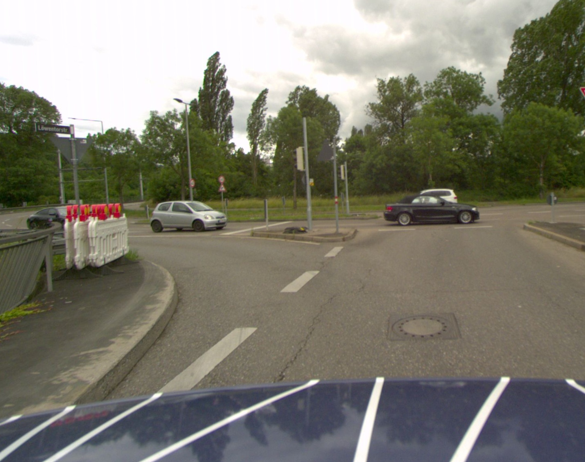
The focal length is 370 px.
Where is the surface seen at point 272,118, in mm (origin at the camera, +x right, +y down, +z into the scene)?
(-1405, -9767, 32580)

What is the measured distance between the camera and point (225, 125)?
253 feet

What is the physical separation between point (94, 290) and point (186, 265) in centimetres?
299

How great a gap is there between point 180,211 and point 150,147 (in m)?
18.0

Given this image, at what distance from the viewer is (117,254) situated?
9030 millimetres

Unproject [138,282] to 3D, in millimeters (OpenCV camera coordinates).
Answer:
(-2665, 908, 7845)

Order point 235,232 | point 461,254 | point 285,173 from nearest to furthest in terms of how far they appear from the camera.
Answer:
point 461,254 → point 235,232 → point 285,173

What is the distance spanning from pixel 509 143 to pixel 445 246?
88.1 ft

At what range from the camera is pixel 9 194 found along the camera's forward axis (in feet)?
288

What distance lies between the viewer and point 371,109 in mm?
46967

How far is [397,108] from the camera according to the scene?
42120 mm

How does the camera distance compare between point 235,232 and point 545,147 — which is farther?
point 545,147

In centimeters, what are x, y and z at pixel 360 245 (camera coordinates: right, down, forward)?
(218, 46, 1139)

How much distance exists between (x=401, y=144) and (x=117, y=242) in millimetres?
34042

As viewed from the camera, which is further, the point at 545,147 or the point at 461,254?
the point at 545,147

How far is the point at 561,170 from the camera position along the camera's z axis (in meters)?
40.9

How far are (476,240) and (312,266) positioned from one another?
4.90 meters

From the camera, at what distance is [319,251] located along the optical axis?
1079 cm

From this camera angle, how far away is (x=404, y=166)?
130 ft

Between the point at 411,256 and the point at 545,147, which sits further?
the point at 545,147

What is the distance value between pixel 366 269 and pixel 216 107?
7512 centimetres

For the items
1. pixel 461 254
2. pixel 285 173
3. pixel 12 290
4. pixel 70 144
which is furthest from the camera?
pixel 285 173

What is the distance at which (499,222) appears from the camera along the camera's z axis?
1463cm
